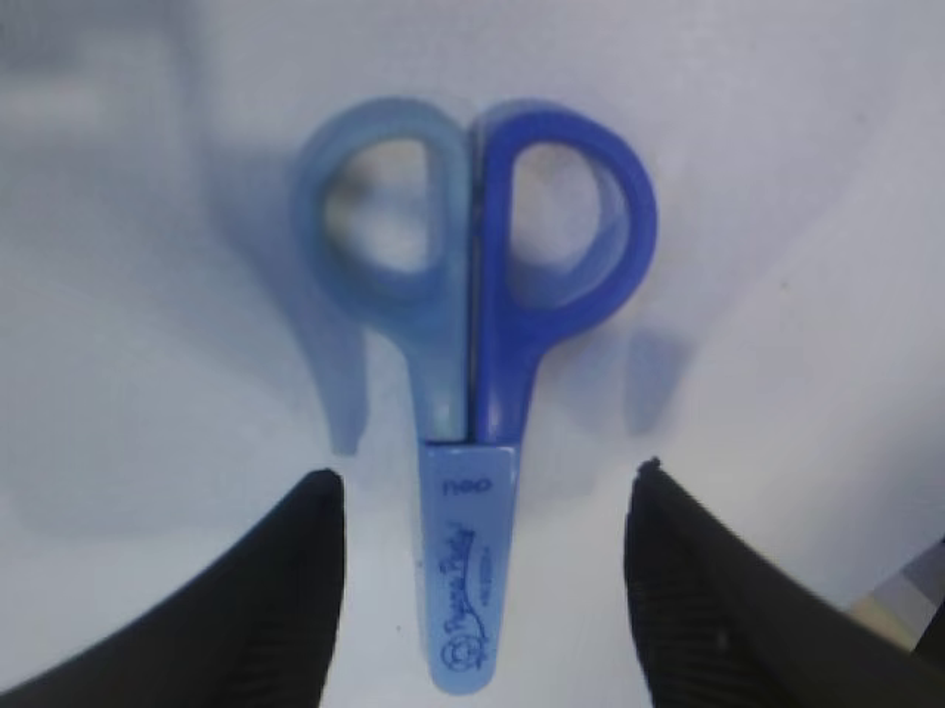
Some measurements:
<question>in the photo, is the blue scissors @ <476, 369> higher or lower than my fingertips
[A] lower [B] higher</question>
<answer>B</answer>
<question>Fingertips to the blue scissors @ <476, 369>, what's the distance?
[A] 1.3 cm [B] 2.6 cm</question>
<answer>B</answer>
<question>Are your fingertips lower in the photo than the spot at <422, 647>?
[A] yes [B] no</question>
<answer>B</answer>
